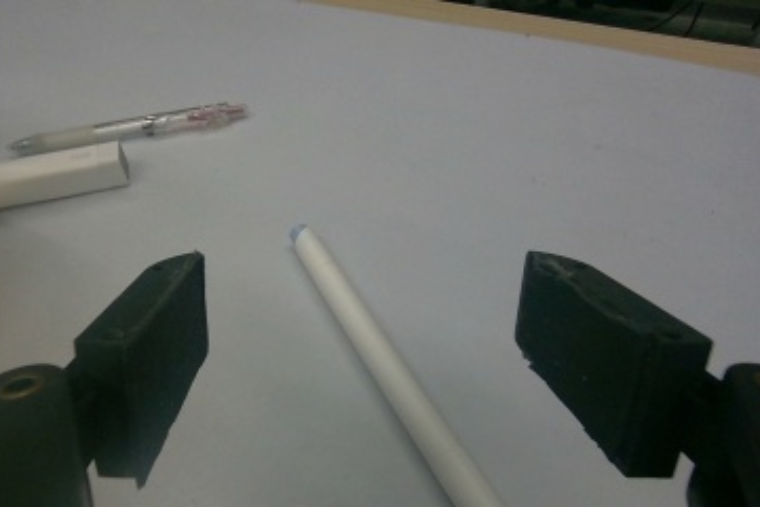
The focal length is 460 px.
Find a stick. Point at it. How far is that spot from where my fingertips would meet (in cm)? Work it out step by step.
Where the fingertips would meet: at (356, 279), depth: about 11.2 cm
Stick: at (381, 366), depth: about 17.9 cm
Ahead = object depth - fingertip depth = 17.9 - 11.2 = 6.7 cm
Right of the fingertips: about 1.5 cm
Down from the fingertips: about 3.8 cm
Total distance = sqrt(ahead^2 + right^2 + down^2) = sqrt(6.7^2 + 1.5^2 + 3.8^2) = 7.8 cm
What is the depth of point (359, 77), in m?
0.32
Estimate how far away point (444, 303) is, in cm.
20.1
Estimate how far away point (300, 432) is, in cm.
16.9
